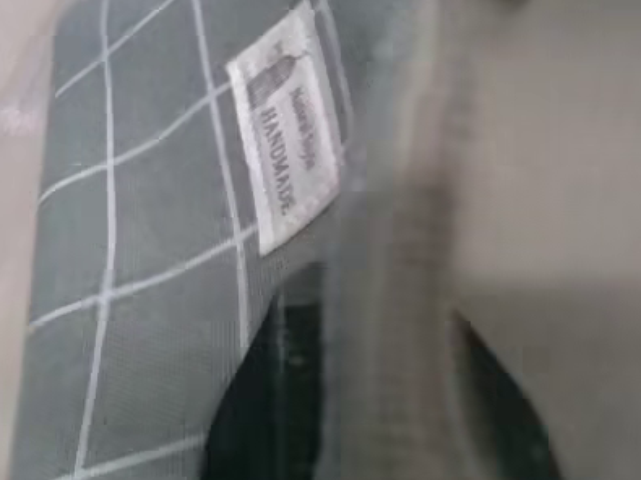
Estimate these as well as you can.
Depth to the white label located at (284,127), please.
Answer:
123 millimeters from the camera.
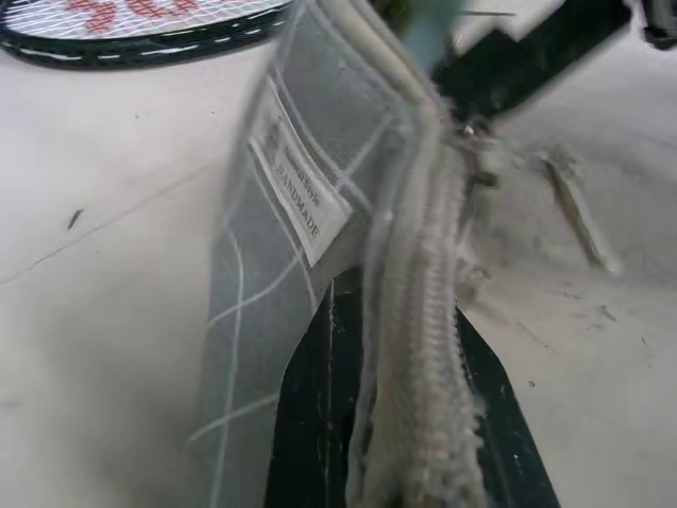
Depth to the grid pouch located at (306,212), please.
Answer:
112 millimeters from the camera.
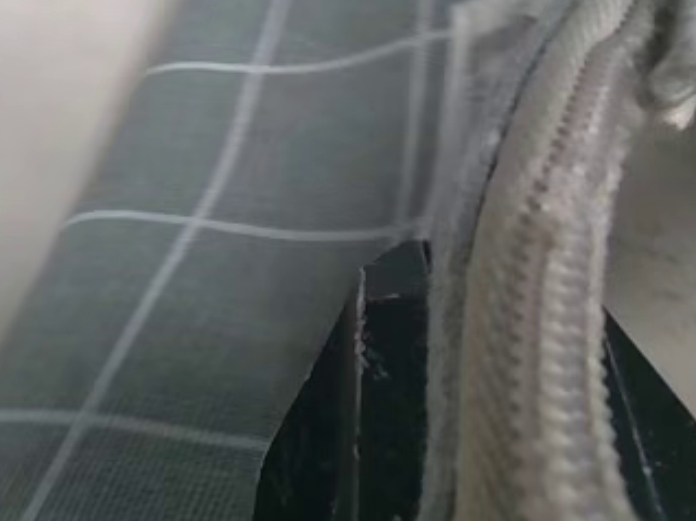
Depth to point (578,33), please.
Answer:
72 millimeters from the camera.
